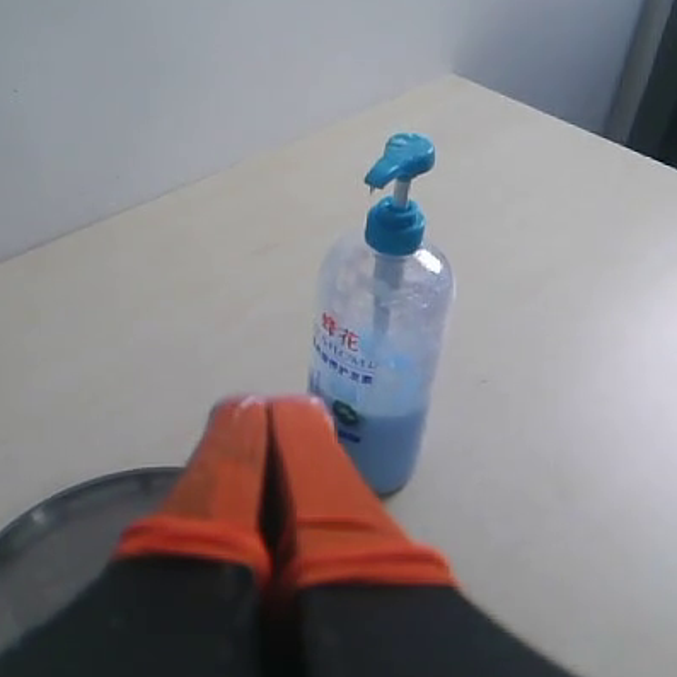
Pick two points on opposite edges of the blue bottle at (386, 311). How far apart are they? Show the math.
Physical size: about 7.8 cm
Opposite edges: (318, 296), (445, 324)
Size in the image = sqrt((445 - 318)^2 + (324 - 296)^2) = 130 px
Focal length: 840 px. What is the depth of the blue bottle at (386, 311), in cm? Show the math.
Distance from the camera = focal length * physical size / size in the image = 840 * 7.8 / 130 = 50.4 cm
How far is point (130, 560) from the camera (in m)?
0.077
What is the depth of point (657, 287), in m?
0.781
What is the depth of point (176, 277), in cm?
77.2
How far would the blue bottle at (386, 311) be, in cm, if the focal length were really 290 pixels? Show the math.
Distance from the camera = focal length * physical size / size in the image = 290 * 7.8 / 130 = 17.4 cm
